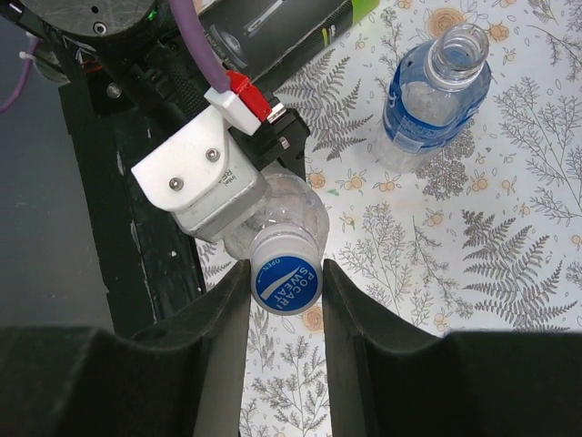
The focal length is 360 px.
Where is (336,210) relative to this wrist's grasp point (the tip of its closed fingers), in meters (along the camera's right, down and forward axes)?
(0.052, -0.032, 0.249)

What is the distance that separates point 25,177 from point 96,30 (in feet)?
1.295

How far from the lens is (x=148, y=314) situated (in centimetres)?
42.2

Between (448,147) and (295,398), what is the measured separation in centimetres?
32.4

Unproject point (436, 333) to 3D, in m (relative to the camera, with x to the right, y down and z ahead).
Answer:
(0.155, 0.119, 0.379)

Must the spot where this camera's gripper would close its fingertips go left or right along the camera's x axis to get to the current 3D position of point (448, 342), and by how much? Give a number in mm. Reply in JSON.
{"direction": "right", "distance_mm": 17}

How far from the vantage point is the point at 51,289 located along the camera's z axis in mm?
443

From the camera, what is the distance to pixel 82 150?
1.454 feet

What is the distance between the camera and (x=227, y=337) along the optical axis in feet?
0.235

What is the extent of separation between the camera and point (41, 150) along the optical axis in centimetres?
45.1

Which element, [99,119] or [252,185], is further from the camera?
[99,119]

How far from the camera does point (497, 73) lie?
380mm

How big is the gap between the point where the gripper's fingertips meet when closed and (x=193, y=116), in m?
0.115

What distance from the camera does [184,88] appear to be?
7.94 inches

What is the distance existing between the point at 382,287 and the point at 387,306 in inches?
0.84

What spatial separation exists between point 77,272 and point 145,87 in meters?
0.327

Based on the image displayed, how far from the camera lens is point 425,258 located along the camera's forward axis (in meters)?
0.384

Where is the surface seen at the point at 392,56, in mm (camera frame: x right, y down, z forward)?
(113, -184, 396)

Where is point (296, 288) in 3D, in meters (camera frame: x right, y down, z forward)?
(0.002, 0.025, 0.139)

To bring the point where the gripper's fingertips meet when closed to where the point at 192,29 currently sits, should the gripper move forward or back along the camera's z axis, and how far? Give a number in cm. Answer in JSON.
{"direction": "back", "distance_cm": 3.5}

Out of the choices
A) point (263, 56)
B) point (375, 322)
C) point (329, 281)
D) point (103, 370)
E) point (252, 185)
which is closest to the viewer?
point (103, 370)

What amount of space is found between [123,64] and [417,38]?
0.327 m

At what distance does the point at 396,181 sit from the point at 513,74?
16.8 centimetres

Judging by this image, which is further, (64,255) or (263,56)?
(64,255)

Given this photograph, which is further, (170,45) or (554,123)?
(554,123)

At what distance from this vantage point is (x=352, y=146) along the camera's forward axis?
0.398 m

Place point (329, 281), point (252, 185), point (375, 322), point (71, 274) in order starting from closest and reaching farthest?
point (375, 322), point (329, 281), point (252, 185), point (71, 274)
